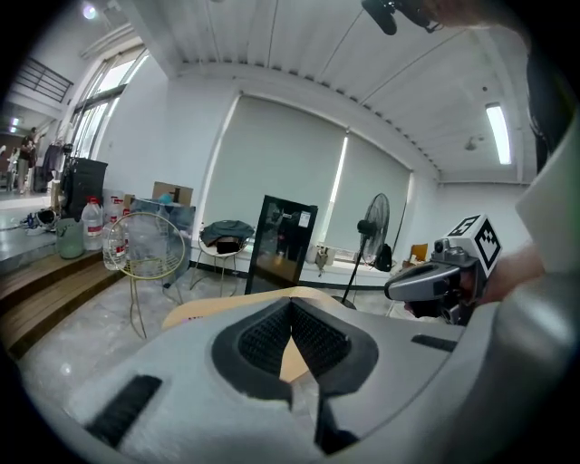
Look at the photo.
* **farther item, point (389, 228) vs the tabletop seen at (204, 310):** point (389, 228)
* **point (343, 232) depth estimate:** 7.0 ft
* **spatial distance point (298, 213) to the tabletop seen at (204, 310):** 2.6 ft
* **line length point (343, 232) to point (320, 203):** 2.0 ft
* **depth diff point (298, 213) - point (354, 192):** -3.7 ft
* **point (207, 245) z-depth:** 4.1 ft
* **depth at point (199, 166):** 4.6 ft
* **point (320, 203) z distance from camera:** 6.5 ft
